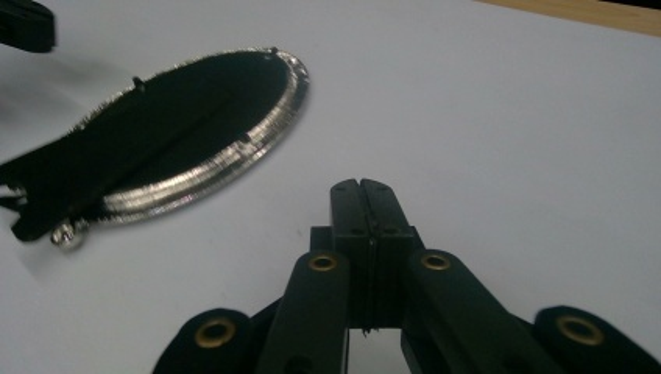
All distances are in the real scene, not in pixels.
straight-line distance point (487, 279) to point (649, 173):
110 millimeters
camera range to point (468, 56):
245 millimeters
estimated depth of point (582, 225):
153 millimeters
